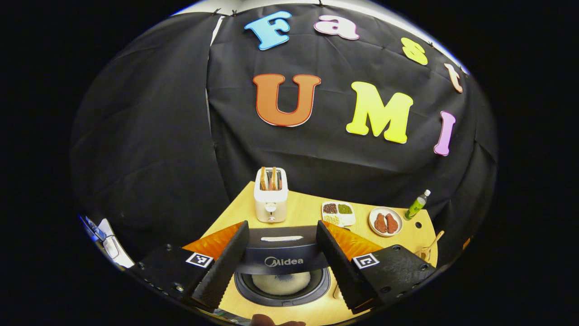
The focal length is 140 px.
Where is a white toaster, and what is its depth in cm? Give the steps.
Position in the image: (270, 198)
Endpoints: (254, 195), (287, 195)
Span in the image = 287 − 254 = 33 px
True span ≈ 10.6 cm
Distance = focal length × true span / span in the image = 140 × 10.6 / 33 = 45.0 cm
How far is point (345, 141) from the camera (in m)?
0.588
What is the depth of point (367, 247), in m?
0.081
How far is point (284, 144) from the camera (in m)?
0.644
